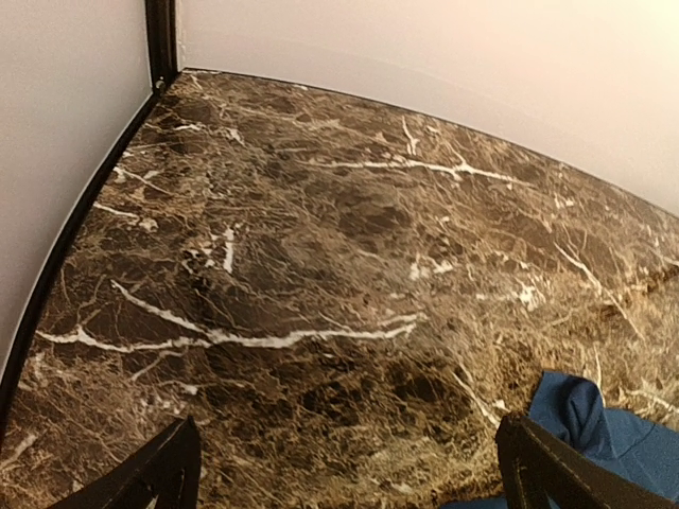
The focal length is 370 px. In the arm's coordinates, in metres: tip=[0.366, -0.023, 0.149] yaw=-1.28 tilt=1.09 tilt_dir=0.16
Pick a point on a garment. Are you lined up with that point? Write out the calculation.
Garment: at (559, 413)
Where the gripper would land if lowered vertically: (287, 471)
Offset right in the image ≈ 0.205 m
Offset up in the image ≈ 0.026 m
Image right, in the arm's axes = (cos(yaw), sin(yaw)) = (cos(-1.28), sin(-1.28)) = (0.287, -0.958)
Image up, in the arm's axes = (-sin(yaw), cos(yaw)) = (0.958, 0.287)
Move = offset right · image right + offset up · image up = 0.205 · (0.287, -0.958) + 0.026 · (0.958, 0.287) = (0.084, -0.189) m
Goal = tip + move = (0.366, -0.023) + (0.084, -0.189) = (0.450, -0.212) m
Length of the move = √(0.084² + (-0.189)²) = 0.207 m
Lined up (within 0.02 m)? 0.207 ≥ 0.02, so no
